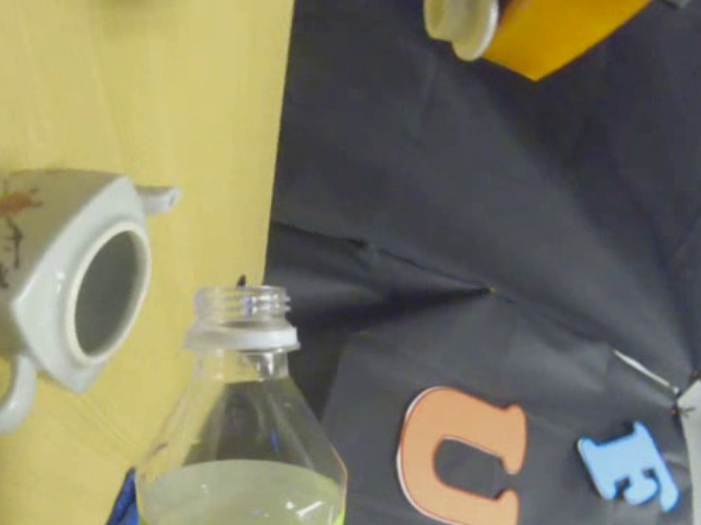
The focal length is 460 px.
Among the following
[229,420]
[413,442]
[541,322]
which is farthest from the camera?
[541,322]

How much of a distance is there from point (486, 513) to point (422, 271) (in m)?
0.65

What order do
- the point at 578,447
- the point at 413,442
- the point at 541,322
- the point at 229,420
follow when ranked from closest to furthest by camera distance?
the point at 229,420 < the point at 413,442 < the point at 578,447 < the point at 541,322

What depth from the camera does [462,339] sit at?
999 mm

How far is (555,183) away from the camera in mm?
971

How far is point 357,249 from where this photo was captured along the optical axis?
1104 millimetres

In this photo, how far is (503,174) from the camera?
956 millimetres

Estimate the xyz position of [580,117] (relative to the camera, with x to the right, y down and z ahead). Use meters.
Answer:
(0.641, -0.487, 1.064)

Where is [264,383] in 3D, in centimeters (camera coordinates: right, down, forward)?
(-2.1, 3.5, 10.8)

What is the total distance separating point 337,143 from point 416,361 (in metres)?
0.54

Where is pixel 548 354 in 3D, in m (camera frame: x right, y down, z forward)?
(0.531, 0.236, 1.091)

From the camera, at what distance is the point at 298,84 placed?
0.98 m

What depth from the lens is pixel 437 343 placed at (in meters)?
0.96

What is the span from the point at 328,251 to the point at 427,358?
14.62 inches

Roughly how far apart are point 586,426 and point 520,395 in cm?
25.0

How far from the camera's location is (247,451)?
0.315ft

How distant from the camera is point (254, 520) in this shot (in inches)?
3.34

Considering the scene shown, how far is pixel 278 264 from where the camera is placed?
1.03 meters

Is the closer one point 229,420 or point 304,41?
point 229,420

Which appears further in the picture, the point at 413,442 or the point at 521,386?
the point at 521,386

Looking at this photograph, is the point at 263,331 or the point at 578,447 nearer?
the point at 263,331

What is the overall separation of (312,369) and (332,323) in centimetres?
15.0

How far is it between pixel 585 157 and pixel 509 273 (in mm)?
411
